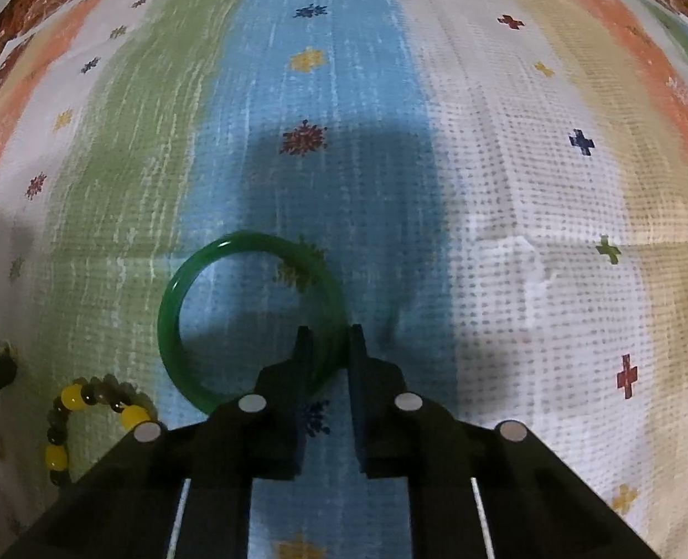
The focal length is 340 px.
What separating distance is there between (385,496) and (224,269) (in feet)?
0.35

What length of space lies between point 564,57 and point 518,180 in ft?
0.42

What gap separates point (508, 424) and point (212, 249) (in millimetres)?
122

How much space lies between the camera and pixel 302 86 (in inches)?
6.11

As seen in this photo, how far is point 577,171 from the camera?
0.13m

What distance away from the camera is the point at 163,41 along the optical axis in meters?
0.18

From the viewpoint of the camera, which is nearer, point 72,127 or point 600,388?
point 600,388

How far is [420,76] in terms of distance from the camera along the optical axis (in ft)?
0.50

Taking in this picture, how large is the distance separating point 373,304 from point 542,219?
82 millimetres

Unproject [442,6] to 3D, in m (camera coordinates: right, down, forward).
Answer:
(0.072, -0.189, 0.173)

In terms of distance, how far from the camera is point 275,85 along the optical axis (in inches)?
6.19

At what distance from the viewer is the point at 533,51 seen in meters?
0.16

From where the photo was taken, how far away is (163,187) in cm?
14.5

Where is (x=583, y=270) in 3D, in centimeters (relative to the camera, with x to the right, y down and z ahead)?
(10.3, -0.2, 12.0)

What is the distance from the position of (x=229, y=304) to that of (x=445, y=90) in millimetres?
145

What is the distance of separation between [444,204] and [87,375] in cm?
17.7

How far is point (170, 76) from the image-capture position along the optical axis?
0.553 ft

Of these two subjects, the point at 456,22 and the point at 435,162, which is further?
the point at 456,22

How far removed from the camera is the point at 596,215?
12.6 centimetres

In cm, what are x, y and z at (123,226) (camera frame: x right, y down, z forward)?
(-10.8, -2.5, 14.1)

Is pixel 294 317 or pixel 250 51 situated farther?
pixel 250 51
